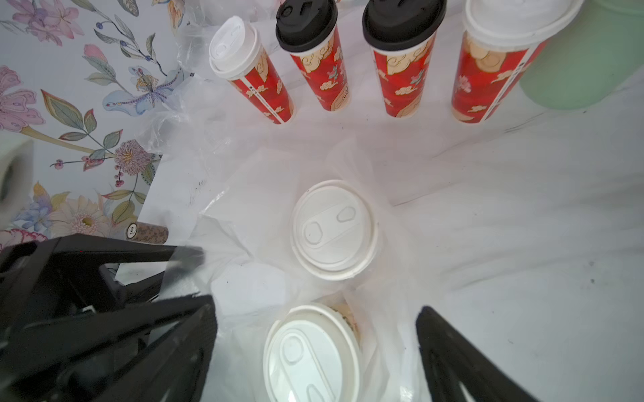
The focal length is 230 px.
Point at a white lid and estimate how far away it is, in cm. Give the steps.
Pixel: (334, 235)
Edge pixels: (301, 196), (363, 268)
Apparent size = sqrt((363 - 301)^2 + (268 - 196)^2) = 95 px
Physical size: about 8.5 cm
Distance = focal length * physical size / apparent size = 230 * 8.5 / 95 = 20.6 cm
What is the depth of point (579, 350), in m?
0.254
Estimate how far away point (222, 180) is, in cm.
50.8
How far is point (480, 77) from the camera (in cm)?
26.1
